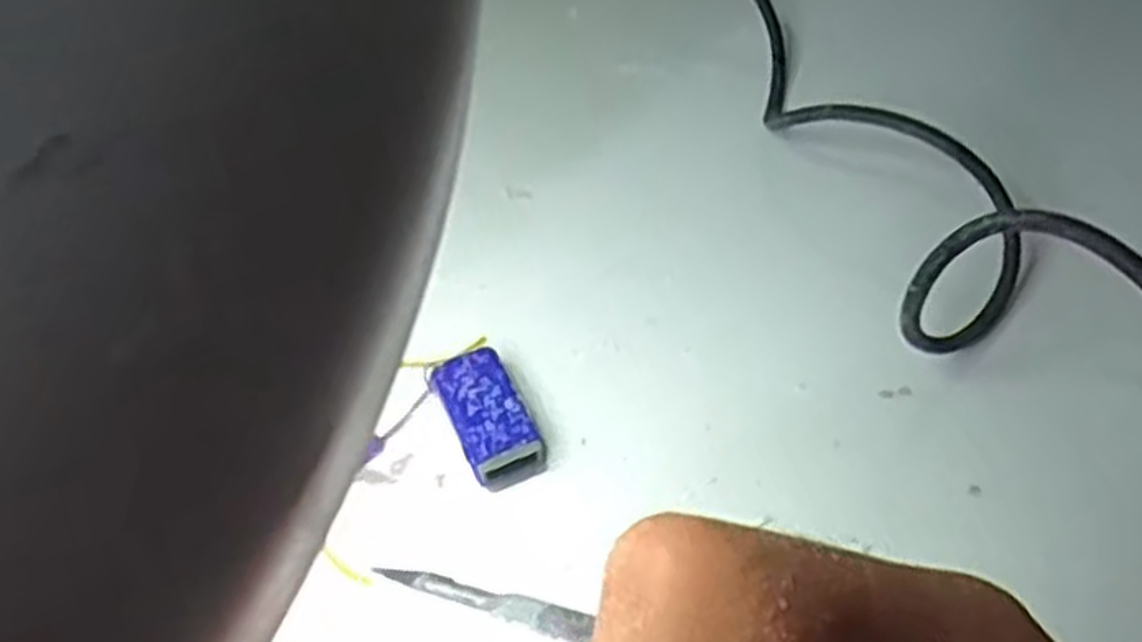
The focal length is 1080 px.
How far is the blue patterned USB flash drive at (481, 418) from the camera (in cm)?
33.5
